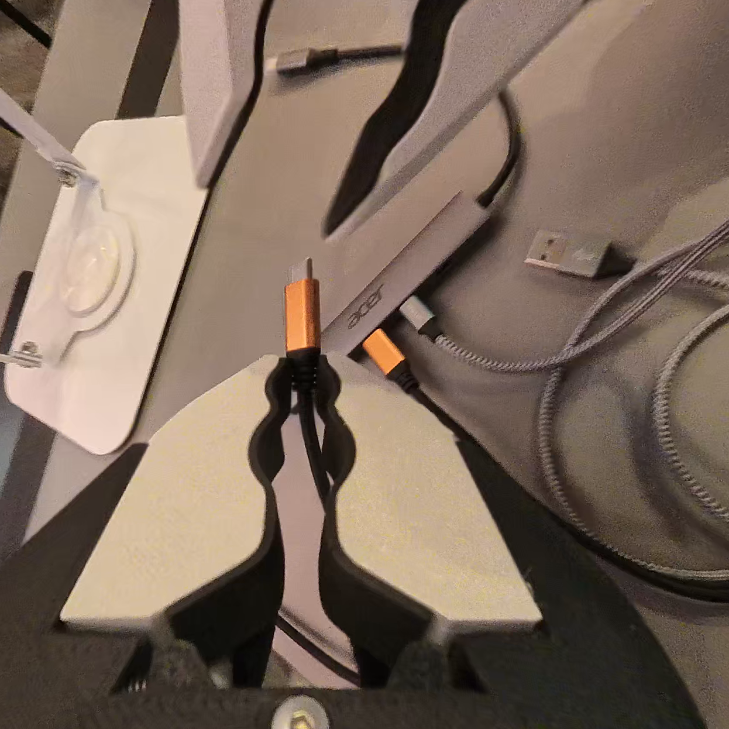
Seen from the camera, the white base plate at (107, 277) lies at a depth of 11.8 in.
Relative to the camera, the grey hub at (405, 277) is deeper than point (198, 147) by 4.5 in.
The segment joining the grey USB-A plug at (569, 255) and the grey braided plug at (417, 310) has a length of 2.3 in.
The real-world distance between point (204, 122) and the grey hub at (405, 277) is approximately 5.0 in.
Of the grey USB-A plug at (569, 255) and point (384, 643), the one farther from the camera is the grey USB-A plug at (569, 255).
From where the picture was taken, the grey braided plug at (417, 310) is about 8.0 in away.
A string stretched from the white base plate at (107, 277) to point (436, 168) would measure 8.6 in.
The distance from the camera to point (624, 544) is 6.7 in.
